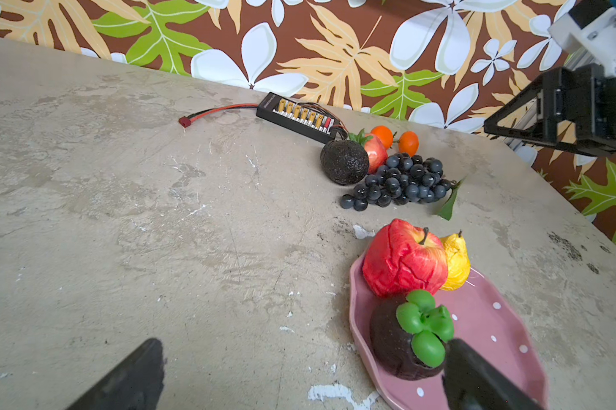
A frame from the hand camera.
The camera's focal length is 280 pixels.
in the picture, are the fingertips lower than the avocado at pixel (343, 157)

yes

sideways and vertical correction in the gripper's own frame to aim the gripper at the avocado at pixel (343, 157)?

right: 5.3 cm, then down: 3.9 cm

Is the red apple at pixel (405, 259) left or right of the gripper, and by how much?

right: 8.8 cm

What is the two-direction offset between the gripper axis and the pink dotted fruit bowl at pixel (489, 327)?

right: 19.6 cm, then down: 16.3 cm

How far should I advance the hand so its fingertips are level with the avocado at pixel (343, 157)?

about 29.4 cm

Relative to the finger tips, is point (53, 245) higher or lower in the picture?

higher

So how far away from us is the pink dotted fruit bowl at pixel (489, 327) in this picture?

about 29.9 cm

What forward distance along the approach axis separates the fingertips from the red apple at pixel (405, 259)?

about 13.3 cm

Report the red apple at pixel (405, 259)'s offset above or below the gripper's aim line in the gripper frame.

down: 6.8 cm

